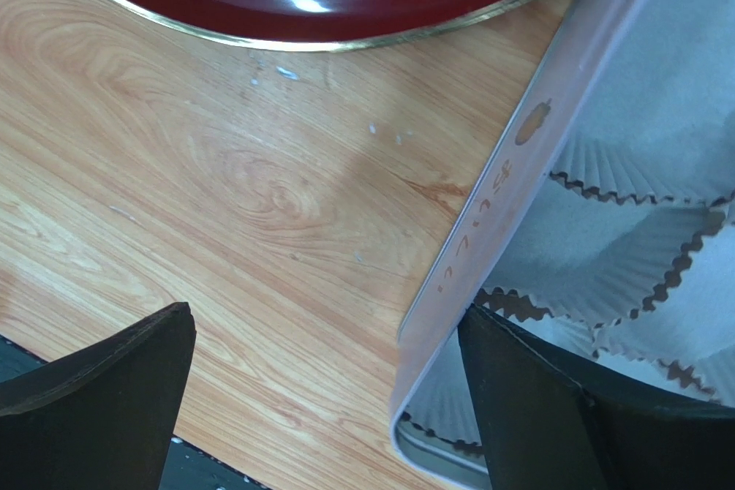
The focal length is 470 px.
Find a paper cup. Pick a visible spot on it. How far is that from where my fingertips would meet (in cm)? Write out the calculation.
Where the fingertips would meet: at (323, 314), depth ~ 14.9 cm
Paper cup: at (593, 255), depth ~ 16.8 cm
Forward = object depth - fingertip depth = 16.8 - 14.9 = 1.9 cm
Right of the fingertips ~ 9.6 cm
Down from the fingertips ~ -1.9 cm
Total distance = sqrt(forward**2 + right**2 + down**2) = sqrt(1.9**2 + 9.6**2 + (-1.9)**2) = 10.0 cm
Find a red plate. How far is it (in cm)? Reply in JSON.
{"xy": [294, 25], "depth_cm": 15.4}
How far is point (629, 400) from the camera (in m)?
0.07
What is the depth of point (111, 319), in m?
0.25
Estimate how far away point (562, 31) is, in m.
0.15
